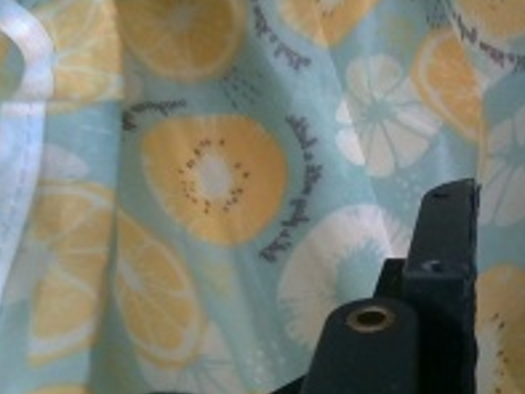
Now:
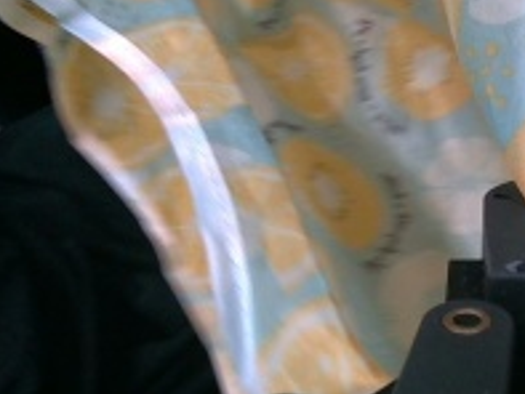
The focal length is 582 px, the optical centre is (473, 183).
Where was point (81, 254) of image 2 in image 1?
out of view
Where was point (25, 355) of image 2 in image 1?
out of view
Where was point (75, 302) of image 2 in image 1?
out of view
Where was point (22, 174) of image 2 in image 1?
out of view
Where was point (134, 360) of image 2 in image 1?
out of view
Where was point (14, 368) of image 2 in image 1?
out of view
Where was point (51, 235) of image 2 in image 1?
out of view
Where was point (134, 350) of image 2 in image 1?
out of view
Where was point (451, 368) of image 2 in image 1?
on the gripper
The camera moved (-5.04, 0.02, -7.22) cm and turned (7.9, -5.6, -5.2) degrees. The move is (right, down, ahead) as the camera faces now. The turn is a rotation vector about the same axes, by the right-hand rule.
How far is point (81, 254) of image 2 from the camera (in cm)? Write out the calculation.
Match in image 1: out of view, so can't triangulate
Depth ≈ 33.2 cm
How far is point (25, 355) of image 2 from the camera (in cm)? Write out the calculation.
Match in image 1: out of view, so can't triangulate
Depth ≈ 27.1 cm
